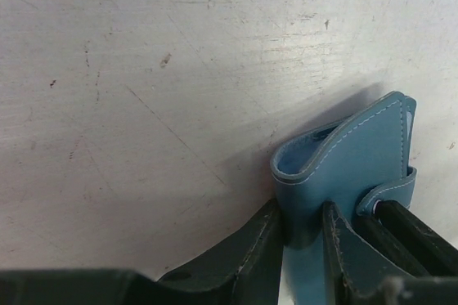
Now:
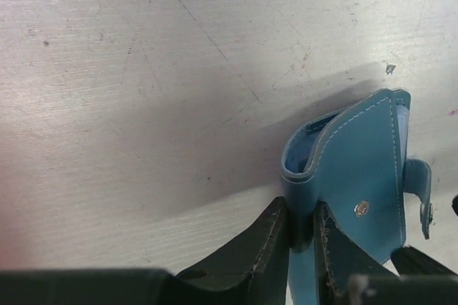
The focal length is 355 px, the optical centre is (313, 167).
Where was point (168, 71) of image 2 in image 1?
[121, 170]
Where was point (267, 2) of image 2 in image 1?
[235, 85]
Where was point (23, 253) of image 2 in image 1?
out of view
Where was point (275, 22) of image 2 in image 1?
[242, 104]
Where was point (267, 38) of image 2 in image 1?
[234, 120]
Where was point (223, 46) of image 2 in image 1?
[185, 135]
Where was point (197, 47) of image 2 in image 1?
[155, 141]
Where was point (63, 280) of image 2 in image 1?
on the gripper
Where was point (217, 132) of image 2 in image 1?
[177, 220]
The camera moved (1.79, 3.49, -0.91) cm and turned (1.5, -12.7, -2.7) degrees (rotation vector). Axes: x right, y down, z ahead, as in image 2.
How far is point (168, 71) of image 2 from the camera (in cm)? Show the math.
In image 1: (121, 170)
Lens distortion: small
Corrected for the turn = (121, 170) rotated by (-1.5, 12.7, 2.7) degrees = (213, 172)
Disparity in y = 172 - 71 = 101 px
Pixels from centre = 172 - 167 = 5 px
Depth = (focal length * move down - pixels from centre * move ahead) / disparity = (355 * 3.49 - 5 * (-0.91)) / 101 = (1238.95 - (-4.55)) / 101 = 1243.5 / 101 = 12.3 cm
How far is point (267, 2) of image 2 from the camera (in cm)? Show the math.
In image 1: (235, 85)
Lens distortion: small
Corrected for the turn = (235, 85) rotated by (-1.5, 12.7, 2.7) degrees = (319, 95)
Disparity in y = 95 - 2 = 93 px
Pixels from centre = 95 - 167 = -72 px
Depth = (focal length * move down - pixels from centre * move ahead) / disparity = (355 * 3.49 - (-72) * (-0.91)) / 93 = (1238.95 - 65.52) / 93 = 1173.43 / 93 = 12.6 cm
